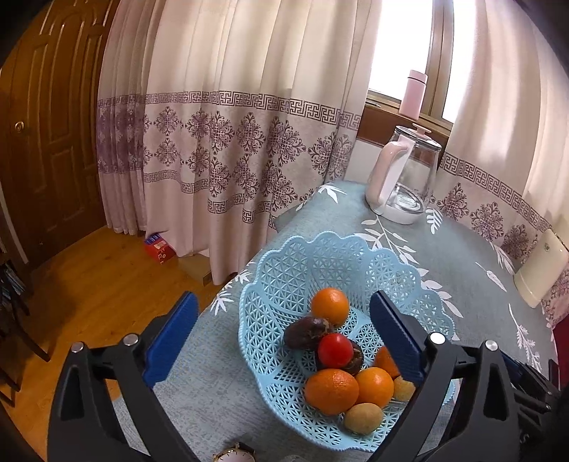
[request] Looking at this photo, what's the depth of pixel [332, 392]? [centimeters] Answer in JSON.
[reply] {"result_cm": 11.3}
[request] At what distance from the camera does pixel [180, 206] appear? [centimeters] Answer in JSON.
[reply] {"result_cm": 101.2}
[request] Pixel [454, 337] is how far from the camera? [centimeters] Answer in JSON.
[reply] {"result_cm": 20.2}
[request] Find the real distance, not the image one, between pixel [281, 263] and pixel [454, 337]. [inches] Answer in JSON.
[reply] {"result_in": 10.2}
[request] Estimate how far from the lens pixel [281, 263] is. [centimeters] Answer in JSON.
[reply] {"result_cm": 20.1}
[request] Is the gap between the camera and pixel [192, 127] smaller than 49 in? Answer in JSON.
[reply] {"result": true}
